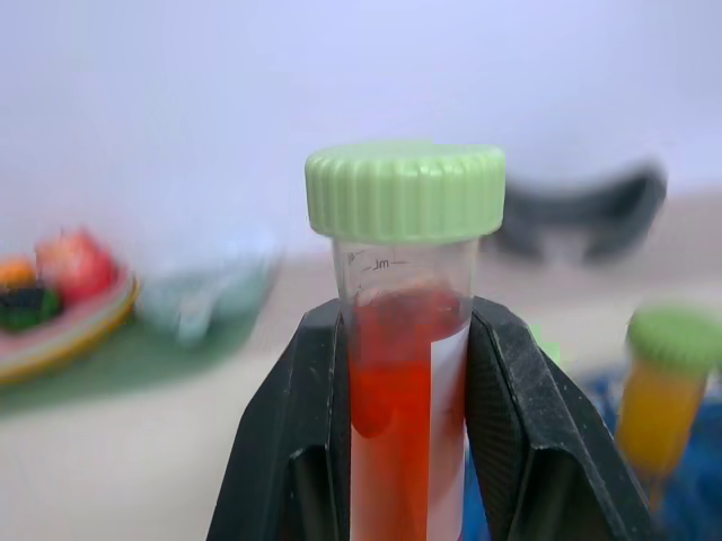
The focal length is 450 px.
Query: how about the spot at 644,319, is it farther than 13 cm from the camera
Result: Yes.
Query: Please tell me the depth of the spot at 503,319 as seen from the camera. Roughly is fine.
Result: Roughly 8 cm.
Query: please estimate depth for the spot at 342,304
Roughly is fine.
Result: The camera is 8 cm from the spot at 342,304.
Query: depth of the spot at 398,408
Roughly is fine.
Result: It's roughly 8 cm from the lens.
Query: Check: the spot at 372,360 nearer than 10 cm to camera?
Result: Yes.
